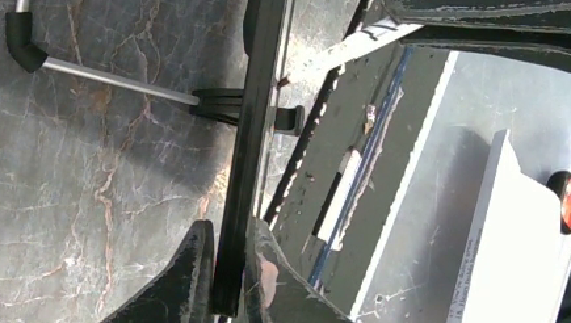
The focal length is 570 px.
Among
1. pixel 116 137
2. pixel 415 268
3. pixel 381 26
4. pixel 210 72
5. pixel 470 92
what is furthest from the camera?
pixel 470 92

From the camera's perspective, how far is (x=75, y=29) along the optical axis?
25.0cm

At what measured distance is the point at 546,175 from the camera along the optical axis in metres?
0.700

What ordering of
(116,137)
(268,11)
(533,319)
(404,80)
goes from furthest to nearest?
(533,319), (404,80), (116,137), (268,11)

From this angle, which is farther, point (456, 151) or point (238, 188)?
point (456, 151)

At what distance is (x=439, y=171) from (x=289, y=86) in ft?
0.676

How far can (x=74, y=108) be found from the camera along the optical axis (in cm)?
25.4

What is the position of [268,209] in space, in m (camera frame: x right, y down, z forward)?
(-0.011, 0.030, 0.357)

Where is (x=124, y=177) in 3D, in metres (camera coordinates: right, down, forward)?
(-0.081, 0.008, 0.278)

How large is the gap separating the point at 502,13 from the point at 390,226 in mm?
263

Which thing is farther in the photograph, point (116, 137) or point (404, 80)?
point (404, 80)

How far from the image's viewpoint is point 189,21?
297 mm

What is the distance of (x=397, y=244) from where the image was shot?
0.472 m

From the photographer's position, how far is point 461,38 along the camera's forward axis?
23.8cm

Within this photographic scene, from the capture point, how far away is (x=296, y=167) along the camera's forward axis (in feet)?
1.223

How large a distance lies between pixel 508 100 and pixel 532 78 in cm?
6.2

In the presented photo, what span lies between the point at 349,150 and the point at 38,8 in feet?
0.785

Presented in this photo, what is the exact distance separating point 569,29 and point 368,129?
0.701 ft

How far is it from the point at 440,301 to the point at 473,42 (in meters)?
0.355

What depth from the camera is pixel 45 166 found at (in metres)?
0.247

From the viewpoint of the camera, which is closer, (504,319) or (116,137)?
(116,137)

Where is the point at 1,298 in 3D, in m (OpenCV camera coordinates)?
(-0.125, 0.061, 0.239)

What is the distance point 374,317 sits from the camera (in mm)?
459
